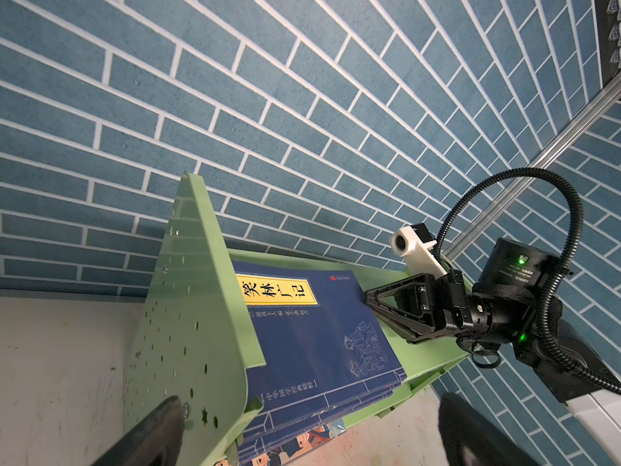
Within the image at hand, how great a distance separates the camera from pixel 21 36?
27.4 centimetres

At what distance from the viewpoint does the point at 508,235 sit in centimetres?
79.1

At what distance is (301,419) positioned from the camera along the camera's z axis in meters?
0.171

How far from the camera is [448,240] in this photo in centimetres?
87.7

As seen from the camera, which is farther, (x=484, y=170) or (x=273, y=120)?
(x=484, y=170)

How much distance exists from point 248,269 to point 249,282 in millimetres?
14

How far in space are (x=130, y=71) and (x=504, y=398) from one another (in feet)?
3.445

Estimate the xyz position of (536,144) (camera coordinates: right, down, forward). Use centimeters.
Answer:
(60.5, -21.7, 72.1)

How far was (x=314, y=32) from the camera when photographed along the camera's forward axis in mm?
371

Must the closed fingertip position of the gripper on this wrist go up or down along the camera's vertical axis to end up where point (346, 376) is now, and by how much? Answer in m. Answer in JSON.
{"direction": "down", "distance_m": 0.057}

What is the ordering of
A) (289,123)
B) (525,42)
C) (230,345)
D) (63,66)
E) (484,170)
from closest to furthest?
1. (230,345)
2. (63,66)
3. (289,123)
4. (525,42)
5. (484,170)

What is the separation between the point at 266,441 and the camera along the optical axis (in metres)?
0.152

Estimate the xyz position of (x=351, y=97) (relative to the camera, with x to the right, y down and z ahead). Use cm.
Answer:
(6.7, -20.3, 44.5)

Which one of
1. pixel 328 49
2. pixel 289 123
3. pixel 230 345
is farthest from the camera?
pixel 289 123

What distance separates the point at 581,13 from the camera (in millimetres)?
512

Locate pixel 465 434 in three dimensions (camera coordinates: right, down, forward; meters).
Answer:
(0.045, 0.055, 0.071)

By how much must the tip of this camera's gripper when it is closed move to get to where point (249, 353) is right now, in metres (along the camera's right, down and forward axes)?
(-0.030, -0.001, 0.039)

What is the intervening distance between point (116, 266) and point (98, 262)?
0.090ft

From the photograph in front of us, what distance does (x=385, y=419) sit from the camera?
0.609 metres

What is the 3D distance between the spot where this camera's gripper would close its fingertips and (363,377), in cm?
15.7

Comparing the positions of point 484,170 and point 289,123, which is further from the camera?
point 484,170

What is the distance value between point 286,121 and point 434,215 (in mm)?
523

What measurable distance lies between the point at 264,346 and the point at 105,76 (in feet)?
1.119

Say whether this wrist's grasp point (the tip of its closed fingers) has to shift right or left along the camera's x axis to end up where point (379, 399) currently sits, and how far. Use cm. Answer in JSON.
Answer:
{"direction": "right", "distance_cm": 6.7}

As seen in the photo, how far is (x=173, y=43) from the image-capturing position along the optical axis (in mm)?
321

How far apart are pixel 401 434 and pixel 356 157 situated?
2.013 feet

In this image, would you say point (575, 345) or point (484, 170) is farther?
point (484, 170)
